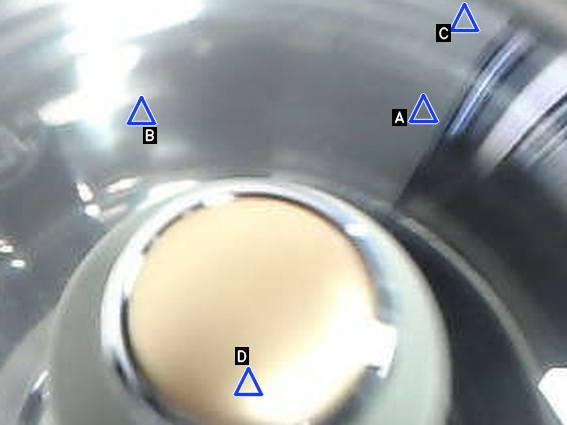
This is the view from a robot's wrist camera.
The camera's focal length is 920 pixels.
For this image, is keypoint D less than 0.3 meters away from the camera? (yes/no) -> yes
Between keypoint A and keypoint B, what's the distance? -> 0.079 meters
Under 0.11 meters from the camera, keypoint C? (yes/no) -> no
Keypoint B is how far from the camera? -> 0.253 meters
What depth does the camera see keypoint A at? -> 0.257 meters
